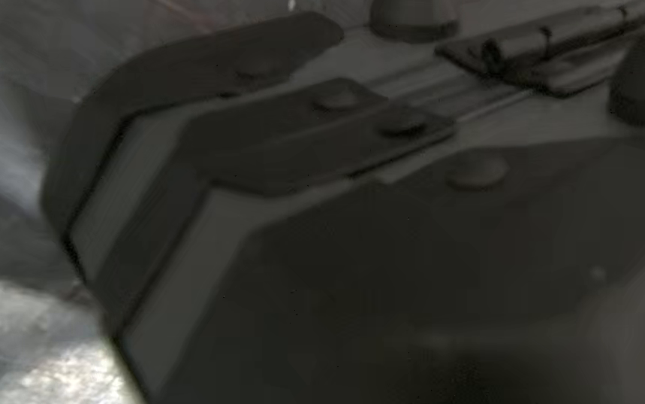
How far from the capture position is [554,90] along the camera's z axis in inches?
3.15

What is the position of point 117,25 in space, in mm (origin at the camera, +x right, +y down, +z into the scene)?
(-29, -25, 92)

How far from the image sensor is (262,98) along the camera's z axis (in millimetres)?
83

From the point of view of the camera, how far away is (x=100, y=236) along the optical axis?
82 millimetres

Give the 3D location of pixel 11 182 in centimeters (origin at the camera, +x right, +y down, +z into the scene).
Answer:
(-4.4, -0.2, 9.4)

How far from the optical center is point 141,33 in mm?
94

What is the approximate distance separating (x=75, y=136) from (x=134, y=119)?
1.3cm

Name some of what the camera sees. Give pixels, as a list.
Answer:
- dark grey ribbed case [459, 392]

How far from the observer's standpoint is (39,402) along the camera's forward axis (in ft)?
0.356

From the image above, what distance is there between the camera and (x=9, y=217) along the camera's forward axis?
0.313 feet

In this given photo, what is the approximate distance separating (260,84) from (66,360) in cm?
6.1

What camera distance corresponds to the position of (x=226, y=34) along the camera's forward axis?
0.098 m

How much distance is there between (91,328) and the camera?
0.108 m

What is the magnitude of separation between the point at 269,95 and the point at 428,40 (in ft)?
0.119
